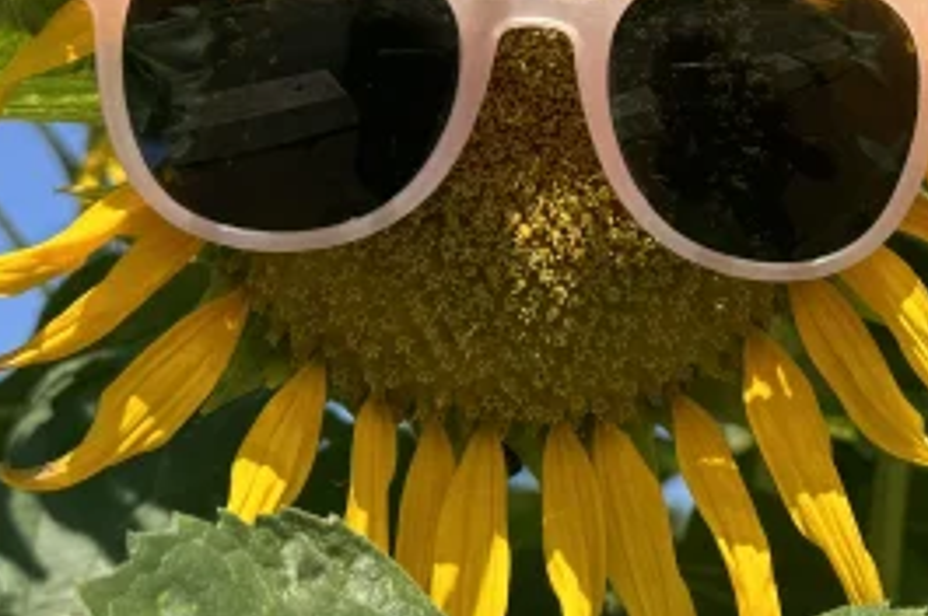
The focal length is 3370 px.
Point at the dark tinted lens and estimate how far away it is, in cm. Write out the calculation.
Pixel: (288, 78)
Opposite edges: (124, 78), (456, 78)
Apparent size = 456 - 124 = 332 px
True size ~ 5.5 cm
Depth = focal length * true size / apparent size = 3370 * 5.5 / 332 = 55.8 cm
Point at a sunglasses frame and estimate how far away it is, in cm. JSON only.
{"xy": [478, 54], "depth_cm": 55.3}
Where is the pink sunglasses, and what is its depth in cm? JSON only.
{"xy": [407, 57], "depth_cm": 55.5}
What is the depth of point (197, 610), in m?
0.509
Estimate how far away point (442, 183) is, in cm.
56.4
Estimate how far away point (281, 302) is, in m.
0.573
